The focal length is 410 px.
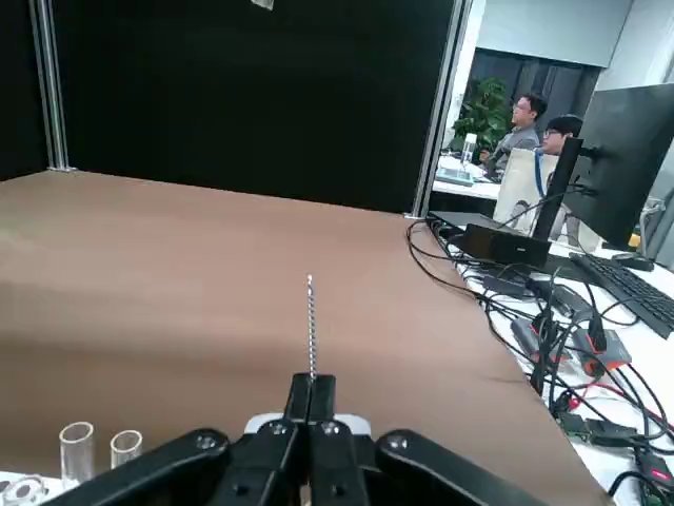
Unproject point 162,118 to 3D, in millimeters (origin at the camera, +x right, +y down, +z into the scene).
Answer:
(-537, -416, 1238)

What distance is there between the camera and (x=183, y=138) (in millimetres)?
1258

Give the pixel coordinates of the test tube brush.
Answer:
(311, 327)

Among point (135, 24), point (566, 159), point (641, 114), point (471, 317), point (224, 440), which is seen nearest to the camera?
point (224, 440)

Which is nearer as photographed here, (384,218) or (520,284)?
(520,284)

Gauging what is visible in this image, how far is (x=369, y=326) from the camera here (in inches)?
25.95

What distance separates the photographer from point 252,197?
1274 millimetres

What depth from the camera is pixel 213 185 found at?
1309 millimetres

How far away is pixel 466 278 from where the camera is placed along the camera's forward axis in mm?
903

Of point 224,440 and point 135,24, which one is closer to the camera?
point 224,440

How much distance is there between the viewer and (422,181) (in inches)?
50.34

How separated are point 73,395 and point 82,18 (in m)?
1.170

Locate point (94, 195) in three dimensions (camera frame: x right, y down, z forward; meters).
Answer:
(-0.651, -0.158, 1.079)

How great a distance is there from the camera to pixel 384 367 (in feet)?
1.848

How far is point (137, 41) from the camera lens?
1162 millimetres

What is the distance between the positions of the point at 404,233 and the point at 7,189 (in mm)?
1039

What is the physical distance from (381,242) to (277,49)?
63.4 centimetres

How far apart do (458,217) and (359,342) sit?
27.51 inches
